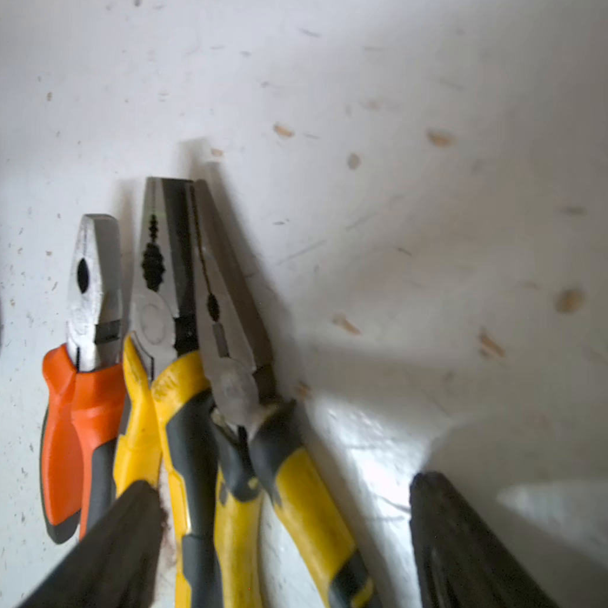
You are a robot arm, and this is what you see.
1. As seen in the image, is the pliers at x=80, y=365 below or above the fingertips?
The pliers at x=80, y=365 appears above the fingertips in the image.
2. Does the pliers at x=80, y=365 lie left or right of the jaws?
Going by the photo, left.
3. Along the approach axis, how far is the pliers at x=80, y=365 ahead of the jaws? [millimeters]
Roughly 64 millimeters ahead of the tips.
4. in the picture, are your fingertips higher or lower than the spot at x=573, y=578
The fingertips are higher in the picture.
